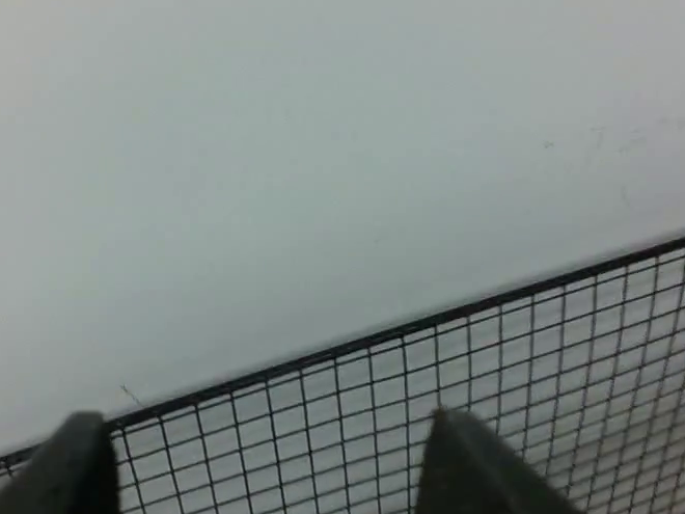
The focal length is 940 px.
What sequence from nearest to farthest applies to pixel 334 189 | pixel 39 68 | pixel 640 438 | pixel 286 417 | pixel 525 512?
pixel 525 512, pixel 39 68, pixel 334 189, pixel 286 417, pixel 640 438

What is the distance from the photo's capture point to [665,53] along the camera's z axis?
0.347 m

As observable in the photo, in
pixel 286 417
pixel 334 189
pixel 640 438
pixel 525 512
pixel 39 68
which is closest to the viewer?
pixel 525 512

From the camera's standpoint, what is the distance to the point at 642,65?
0.346 metres

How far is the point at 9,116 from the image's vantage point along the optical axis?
0.263 m

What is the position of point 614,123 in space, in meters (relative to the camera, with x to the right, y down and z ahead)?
(0.100, -0.049, 0.357)

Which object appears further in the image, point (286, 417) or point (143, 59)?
point (286, 417)

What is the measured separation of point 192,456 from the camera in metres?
0.384

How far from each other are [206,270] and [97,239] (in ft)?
0.136

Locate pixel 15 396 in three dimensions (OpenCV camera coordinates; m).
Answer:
(-0.114, 0.049, 0.319)

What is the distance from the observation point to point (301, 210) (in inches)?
12.71

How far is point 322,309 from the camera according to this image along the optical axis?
0.355 metres

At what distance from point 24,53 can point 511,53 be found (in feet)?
0.522

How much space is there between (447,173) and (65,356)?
149 millimetres

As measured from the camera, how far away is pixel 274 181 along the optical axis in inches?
12.25

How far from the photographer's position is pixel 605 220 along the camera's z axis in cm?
38.9

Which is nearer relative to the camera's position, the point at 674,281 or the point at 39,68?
the point at 39,68

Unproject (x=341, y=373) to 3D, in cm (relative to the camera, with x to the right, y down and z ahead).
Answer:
(0.0, 4.8, 38.7)

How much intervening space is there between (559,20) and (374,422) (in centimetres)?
19.1

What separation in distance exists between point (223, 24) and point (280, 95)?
0.031 metres

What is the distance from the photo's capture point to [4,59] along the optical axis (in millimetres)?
253

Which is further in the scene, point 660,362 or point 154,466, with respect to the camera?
point 660,362

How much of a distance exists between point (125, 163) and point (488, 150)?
0.131 m
